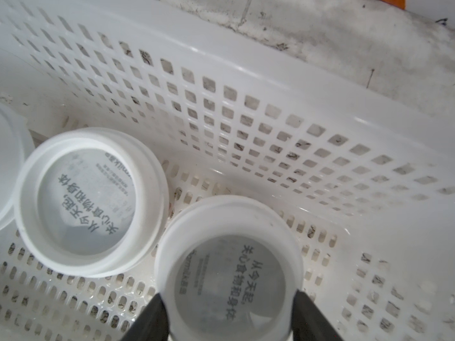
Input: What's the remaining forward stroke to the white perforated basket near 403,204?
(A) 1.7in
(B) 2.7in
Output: (A) 1.7in
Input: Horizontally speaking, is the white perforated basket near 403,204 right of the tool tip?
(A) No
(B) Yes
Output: (B) Yes
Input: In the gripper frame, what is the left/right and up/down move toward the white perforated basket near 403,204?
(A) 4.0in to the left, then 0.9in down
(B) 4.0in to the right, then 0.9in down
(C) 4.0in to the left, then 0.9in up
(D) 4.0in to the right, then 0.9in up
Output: (D) 4.0in to the right, then 0.9in up
